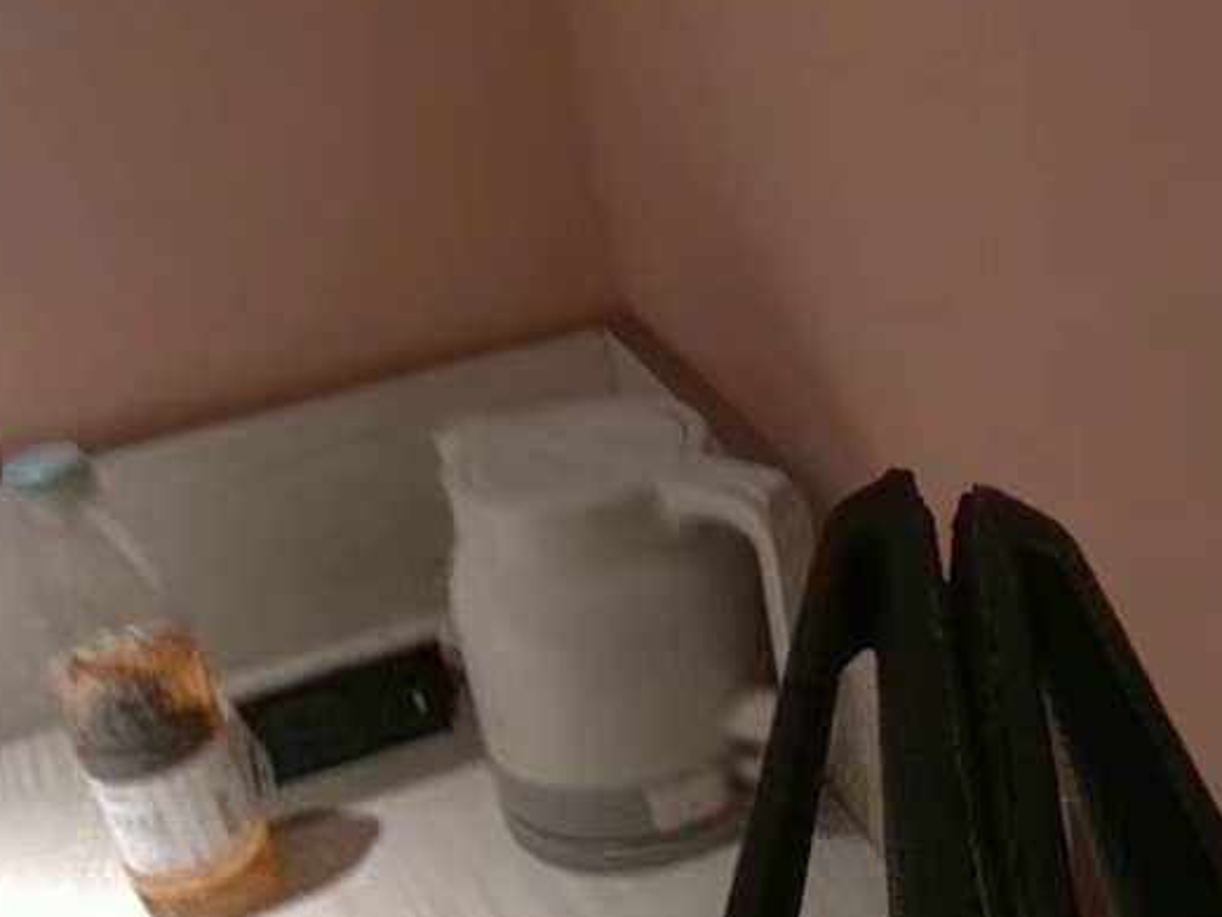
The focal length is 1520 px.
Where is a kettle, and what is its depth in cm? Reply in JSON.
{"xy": [626, 532], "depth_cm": 62.7}
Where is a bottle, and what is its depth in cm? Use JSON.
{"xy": [165, 762], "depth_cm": 65.2}
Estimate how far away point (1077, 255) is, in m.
0.42
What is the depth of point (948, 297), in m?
0.51
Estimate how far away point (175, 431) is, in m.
0.84
